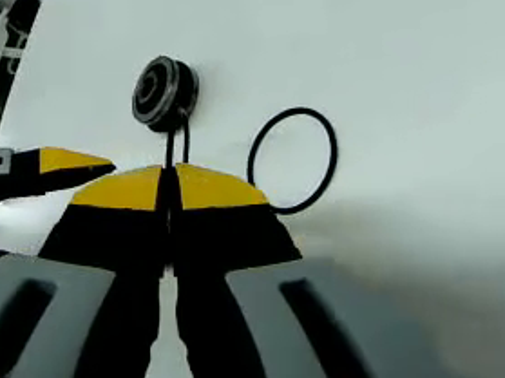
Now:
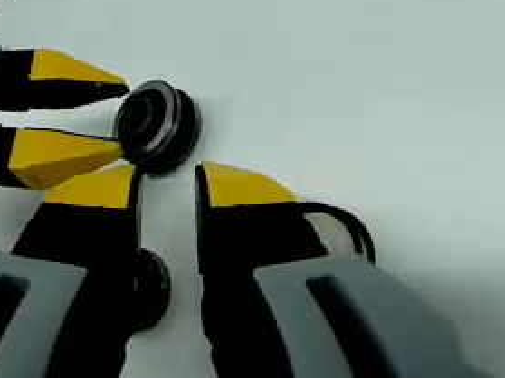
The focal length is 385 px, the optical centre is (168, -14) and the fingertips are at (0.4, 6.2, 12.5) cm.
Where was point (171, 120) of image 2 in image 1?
[171, 83]
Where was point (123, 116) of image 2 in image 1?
[137, 89]
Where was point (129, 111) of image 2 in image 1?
[141, 85]
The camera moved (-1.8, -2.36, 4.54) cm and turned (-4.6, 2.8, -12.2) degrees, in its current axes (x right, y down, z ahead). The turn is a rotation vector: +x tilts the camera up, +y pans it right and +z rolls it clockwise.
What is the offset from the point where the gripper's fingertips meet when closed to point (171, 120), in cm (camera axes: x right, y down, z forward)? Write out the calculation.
Same point in image 1: (171, 83)
Lens distortion: small
Without the rotation = (171, 83) rotated by (4.6, -2.8, 12.2) degrees = (135, 48)
Shift in y = 48 - 120 = -72 px
Pixels from centre = 48 - (-14) = 62 px
Depth = (focal length * move down - pixels from centre * move ahead) / shift = (385 * (-2.36) - 62 * 4.54) / (-72) = (-908.6 - 281.48) / (-72) = -1190.08 / (-72) = 16.5 cm
Right of the camera ~ 0.1 cm
Down from the camera ~ 6.0 cm
Offset = (right, down, depth) - fingertips = (0.1, 6.0, 16.5) - (0.4, 6.2, 12.5) = (-0.3, -0.2, 4.0) cm
Between the fingers? no
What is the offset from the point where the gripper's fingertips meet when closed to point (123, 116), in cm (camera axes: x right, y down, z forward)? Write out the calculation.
Same point in image 1: (137, 89)
Lens distortion: small
Without the rotation = (137, 89) rotated by (4.6, -2.8, 12.2) degrees = (101, 47)
Shift in y = 47 - 116 = -69 px
Pixels from centre = 47 - (-14) = 61 px
Depth = (focal length * move down - pixels from centre * move ahead) / shift = (385 * (-2.36) - 61 * 4.54) / (-69) = (-908.6 - 276.94) / (-69) = -1185.54 / (-69) = 17.2 cm
Right of the camera ~ -2.1 cm
Down from the camera ~ 6.1 cm
Offset = (right, down, depth) - fingertips = (-2.1, 6.1, 17.2) - (0.4, 6.2, 12.5) = (-2.5, -0.1, 4.7) cm
Between the fingers? no
